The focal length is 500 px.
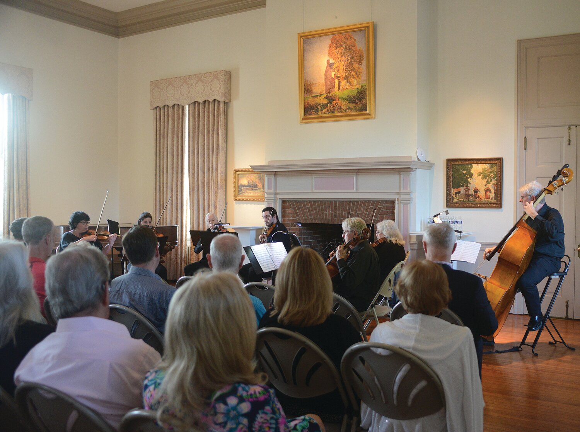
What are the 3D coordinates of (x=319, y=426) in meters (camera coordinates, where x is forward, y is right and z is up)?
(1.66, 0.10, -0.70)

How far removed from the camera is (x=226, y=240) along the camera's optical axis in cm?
294

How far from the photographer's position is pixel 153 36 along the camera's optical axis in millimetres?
8695

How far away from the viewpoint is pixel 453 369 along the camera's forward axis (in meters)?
1.89

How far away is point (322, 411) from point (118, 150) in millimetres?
7997

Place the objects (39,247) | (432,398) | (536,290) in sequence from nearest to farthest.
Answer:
(432,398), (39,247), (536,290)

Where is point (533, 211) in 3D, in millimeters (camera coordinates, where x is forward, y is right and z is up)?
(4531, 2226, 44)

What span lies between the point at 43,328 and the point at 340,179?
5152 millimetres

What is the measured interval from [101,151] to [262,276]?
16.2 feet

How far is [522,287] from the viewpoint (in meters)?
4.54

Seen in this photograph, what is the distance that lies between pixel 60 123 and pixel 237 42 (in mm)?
3209

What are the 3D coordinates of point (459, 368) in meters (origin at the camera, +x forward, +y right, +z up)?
(1.90, 0.65, -0.58)

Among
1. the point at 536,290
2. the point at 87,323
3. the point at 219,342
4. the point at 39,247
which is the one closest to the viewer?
the point at 219,342

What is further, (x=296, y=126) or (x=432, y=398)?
(x=296, y=126)

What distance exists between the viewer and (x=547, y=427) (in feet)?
9.81

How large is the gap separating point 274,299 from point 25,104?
7.19 metres

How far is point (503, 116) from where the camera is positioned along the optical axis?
614 cm

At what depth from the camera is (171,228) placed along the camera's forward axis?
7.55 m

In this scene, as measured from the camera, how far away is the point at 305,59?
6.79m

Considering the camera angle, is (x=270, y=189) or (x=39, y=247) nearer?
(x=39, y=247)

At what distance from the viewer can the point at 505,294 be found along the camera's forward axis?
4270 mm

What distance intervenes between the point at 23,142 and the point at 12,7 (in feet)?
6.78

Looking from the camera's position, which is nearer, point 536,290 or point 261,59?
point 536,290
